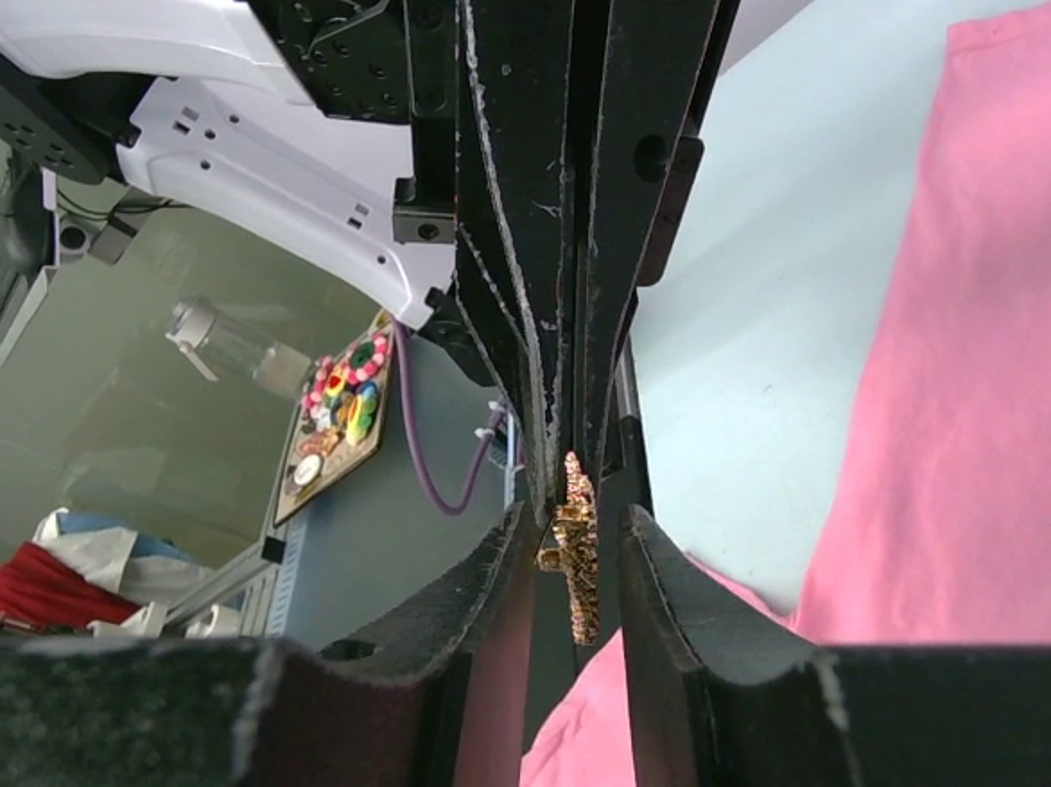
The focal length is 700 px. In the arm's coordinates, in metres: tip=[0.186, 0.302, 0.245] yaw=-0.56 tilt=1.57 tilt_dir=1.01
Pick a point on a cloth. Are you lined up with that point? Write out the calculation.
Cloth: pixel (990, 511)
Where the gripper would land if lowered vertically: (576, 514)
Gap right in the picture ≈ 0.053 m
Gap up in the picture ≈ 0.087 m
Picture right, in the arm's axes = (cos(yaw), sin(yaw)) = (cos(-0.56), sin(-0.56)) = (0.847, -0.531)
Picture up, in the arm's axes = (-sin(yaw), cos(yaw)) = (0.531, 0.847)
Move = gap right × picture right + gap up × picture up = 0.053 × (0.847, -0.531) + 0.087 × (0.531, 0.847) = (0.091, 0.046) m
Goal = tip + move = (0.186, 0.302) + (0.091, 0.046) = (0.277, 0.348) m
Distance to move = √(0.091² + 0.046²) = 0.102 m
Lined up (within 0.02 m)? 0.102 ≥ 0.02, so no
